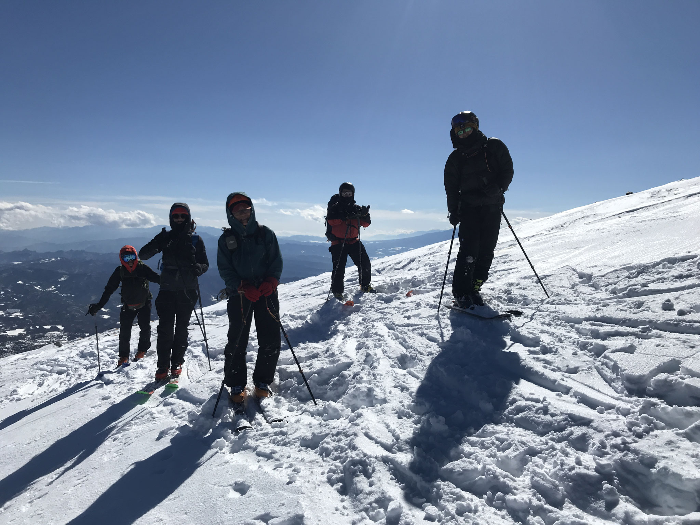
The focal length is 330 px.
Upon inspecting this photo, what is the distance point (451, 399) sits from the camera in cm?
400

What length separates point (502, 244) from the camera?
1383 centimetres

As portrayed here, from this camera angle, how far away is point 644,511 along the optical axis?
236cm

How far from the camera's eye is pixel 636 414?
9.96 feet

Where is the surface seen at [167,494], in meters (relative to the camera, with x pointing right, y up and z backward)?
(-1.80, -2.29, -3.27)

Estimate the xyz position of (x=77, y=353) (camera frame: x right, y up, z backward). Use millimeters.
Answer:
(-8195, -2746, -9938)

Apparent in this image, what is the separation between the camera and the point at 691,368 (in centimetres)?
324

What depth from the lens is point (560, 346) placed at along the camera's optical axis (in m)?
4.52

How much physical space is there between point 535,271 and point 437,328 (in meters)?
3.34

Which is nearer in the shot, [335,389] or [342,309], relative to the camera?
[335,389]

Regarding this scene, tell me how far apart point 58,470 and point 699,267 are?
9.72m

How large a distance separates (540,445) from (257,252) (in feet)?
13.1

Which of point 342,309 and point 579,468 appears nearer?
point 579,468

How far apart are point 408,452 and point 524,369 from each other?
6.29ft

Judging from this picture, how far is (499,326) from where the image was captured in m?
5.34

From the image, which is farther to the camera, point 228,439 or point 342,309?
point 342,309

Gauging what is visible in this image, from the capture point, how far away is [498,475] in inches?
111

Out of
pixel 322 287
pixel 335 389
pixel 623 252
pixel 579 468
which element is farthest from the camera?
pixel 322 287

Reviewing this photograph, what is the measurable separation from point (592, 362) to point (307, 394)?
12.4 feet

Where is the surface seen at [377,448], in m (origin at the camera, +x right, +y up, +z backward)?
(0.28, -1.90, -3.38)

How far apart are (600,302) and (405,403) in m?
3.85

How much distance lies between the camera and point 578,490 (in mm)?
2572

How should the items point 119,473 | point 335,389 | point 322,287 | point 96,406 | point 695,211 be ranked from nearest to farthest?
point 119,473 < point 335,389 < point 96,406 < point 695,211 < point 322,287
